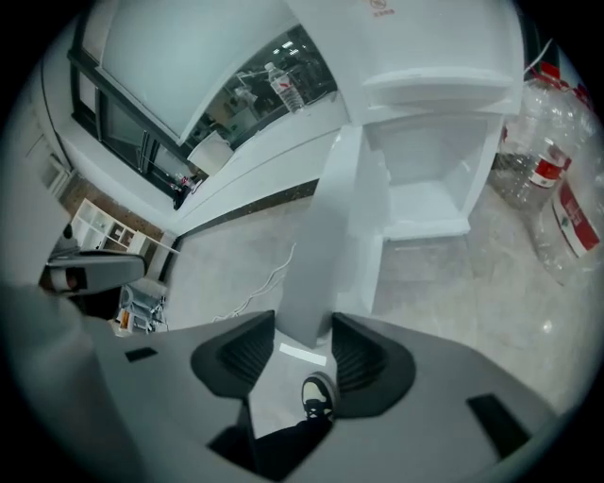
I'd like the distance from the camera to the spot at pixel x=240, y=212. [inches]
About 42.1 in from the camera.
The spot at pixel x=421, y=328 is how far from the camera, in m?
Around 0.285 m.
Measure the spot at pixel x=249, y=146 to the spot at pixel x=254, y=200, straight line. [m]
Looks like 0.362 m.
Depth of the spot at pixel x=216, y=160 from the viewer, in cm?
The camera is 70.3 cm from the spot at pixel x=216, y=160.
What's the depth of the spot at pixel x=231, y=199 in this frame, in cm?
It's about 92.7 cm away.
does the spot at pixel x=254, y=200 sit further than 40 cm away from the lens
yes
